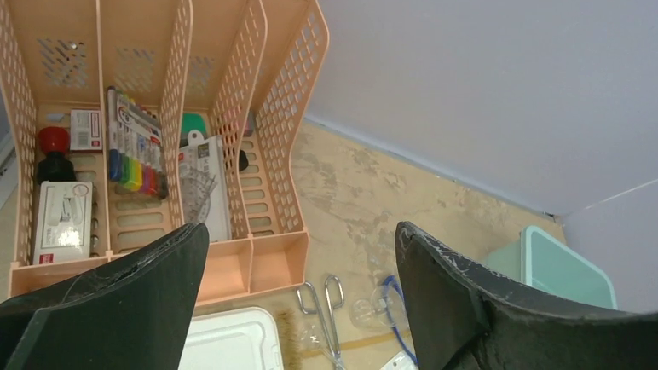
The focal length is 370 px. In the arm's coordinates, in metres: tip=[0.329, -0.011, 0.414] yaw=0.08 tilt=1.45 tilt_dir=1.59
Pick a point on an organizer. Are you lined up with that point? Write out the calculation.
Organizer: pixel (199, 52)
Going straight down, the gripper lands at: (174, 355)
Offset right in the image ≈ -0.062 m (measured in the arm's xy plane; from this camera angle, the point appears right of the landing spot)
Offset up in the image ≈ 0.350 m
Image right, in the arm's axes = (cos(yaw), sin(yaw)) = (cos(0.08), sin(0.08)) = (0.997, 0.080)
Image up, in the arm's axes = (-sin(yaw), cos(yaw)) = (-0.080, 0.997)
Move = offset right * image right + offset up * image up = -0.062 * (0.997, 0.080) + 0.350 * (-0.080, 0.997) = (-0.090, 0.344) m
New position = tip + move = (0.329, -0.011) + (-0.090, 0.344) = (0.239, 0.333) m
Distance to move = sqrt((-0.090)^2 + 0.344^2) = 0.356 m
Lined up (within 0.02 m)? 0.356 >= 0.02, so no
